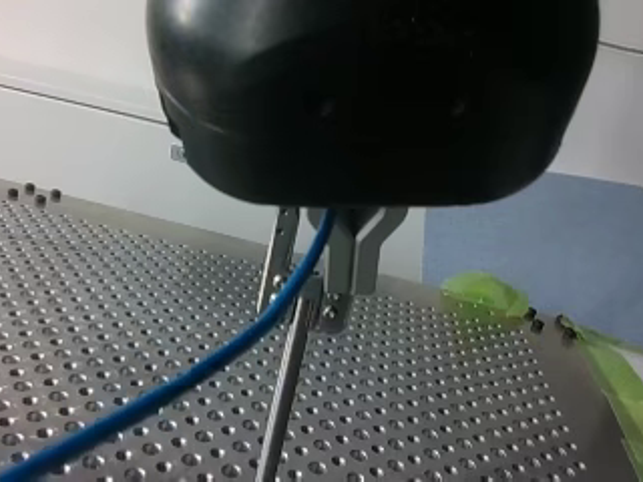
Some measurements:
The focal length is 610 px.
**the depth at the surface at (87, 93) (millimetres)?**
About 1096 mm from the camera.

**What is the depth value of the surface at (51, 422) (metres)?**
Roughly 0.292 m from the viewpoint.

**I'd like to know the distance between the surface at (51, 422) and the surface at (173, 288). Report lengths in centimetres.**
Looks like 19.2 cm.

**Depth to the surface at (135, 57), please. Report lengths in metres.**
Looks like 1.295 m.

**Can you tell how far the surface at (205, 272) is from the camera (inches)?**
Approximately 20.7 in.

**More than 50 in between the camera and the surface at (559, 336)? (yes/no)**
No

